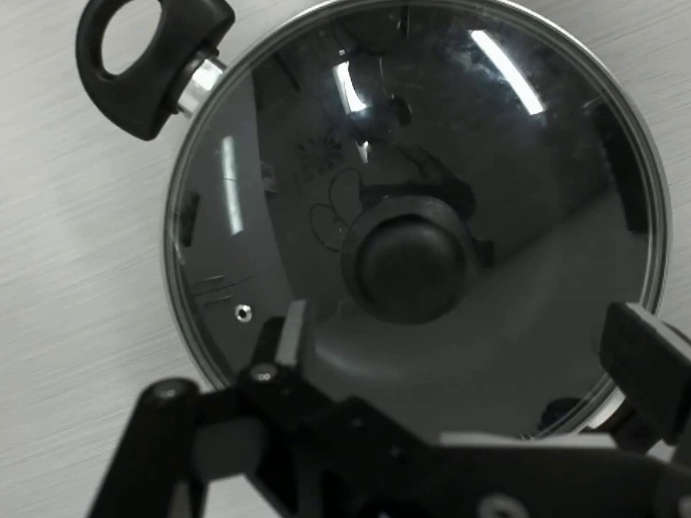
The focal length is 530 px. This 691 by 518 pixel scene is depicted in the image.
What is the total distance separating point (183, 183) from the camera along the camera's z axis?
0.279 metres

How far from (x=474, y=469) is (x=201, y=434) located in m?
0.052

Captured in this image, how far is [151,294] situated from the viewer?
1.342 feet

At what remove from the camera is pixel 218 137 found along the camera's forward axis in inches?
10.91

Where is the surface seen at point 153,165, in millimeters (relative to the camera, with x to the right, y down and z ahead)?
(-140, -69, 389)

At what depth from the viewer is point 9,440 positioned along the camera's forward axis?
0.444 meters

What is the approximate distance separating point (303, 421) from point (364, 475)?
1.7cm

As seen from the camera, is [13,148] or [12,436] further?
[12,436]

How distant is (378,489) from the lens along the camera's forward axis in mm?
80

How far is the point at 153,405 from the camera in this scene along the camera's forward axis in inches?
4.06

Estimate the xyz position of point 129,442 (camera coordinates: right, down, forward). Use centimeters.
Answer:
(-3.8, 3.3, 9.5)

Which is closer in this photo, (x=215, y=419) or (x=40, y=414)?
(x=215, y=419)

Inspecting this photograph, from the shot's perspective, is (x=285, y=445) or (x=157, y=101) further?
(x=157, y=101)

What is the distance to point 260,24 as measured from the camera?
0.364 m

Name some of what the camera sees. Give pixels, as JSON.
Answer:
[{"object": "lid", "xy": [543, 194]}]

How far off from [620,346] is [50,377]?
1.404ft

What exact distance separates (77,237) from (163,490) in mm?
369

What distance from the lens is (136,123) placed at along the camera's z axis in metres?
0.283
